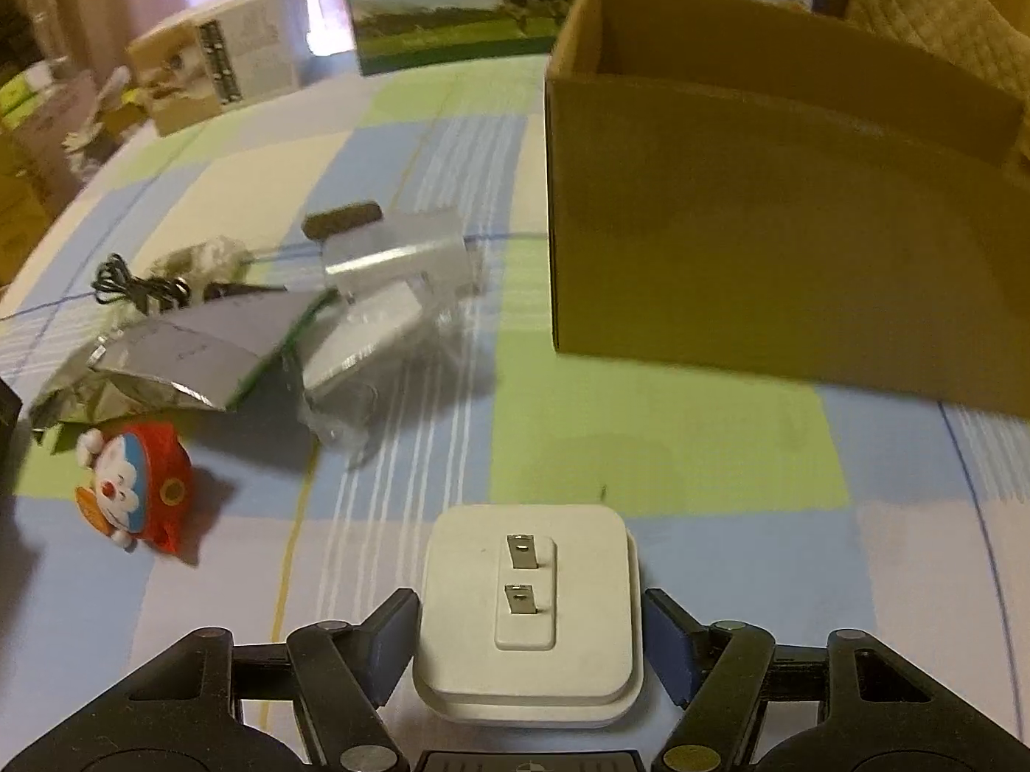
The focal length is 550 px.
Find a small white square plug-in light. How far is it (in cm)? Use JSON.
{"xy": [532, 591], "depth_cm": 11.8}
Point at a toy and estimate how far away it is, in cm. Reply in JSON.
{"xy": [139, 492], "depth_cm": 15.8}
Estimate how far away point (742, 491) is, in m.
0.200
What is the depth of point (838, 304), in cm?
18.4
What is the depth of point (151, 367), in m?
0.166
